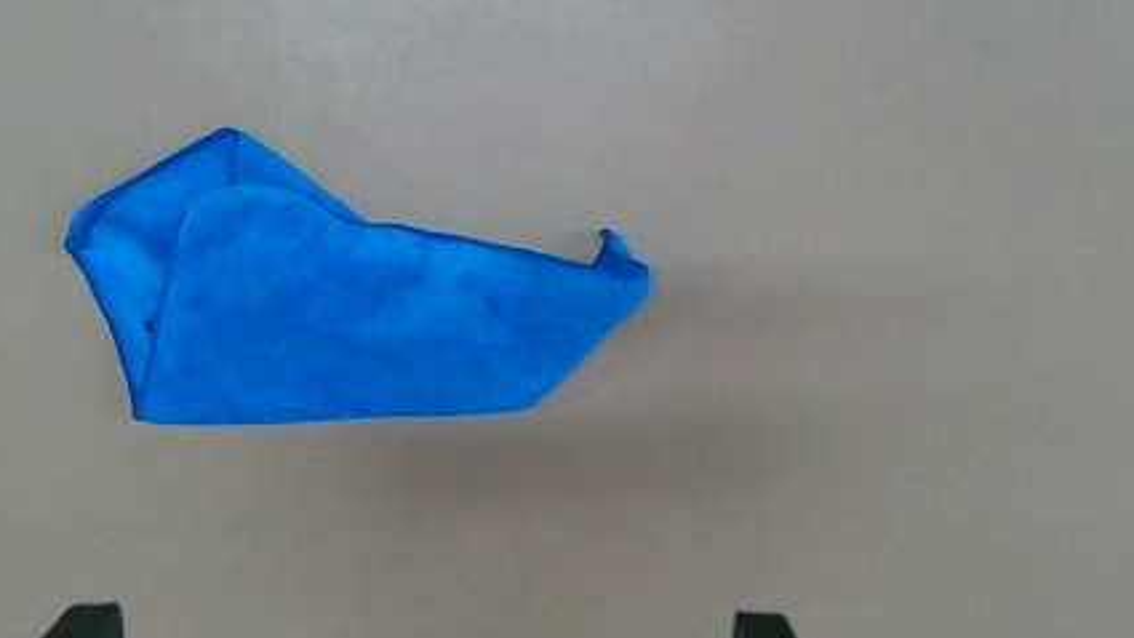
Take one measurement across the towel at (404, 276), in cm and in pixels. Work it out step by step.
Real size ≈ 30.0 cm
Endpoints: (86, 276), (649, 276)
Apparent size = 649 − 86 = 563 px
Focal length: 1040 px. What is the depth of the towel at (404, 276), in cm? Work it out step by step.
Depth = focal length × real size ÷ apparent size = 1040 × 30.0 ÷ 563 = 55.4 cm
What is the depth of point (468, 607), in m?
0.59
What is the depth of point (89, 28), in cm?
54.1
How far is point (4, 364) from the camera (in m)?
0.57
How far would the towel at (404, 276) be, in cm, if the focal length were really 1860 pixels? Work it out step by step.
Depth = focal length × real size ÷ apparent size = 1860 × 30.0 ÷ 563 = 99.1 cm
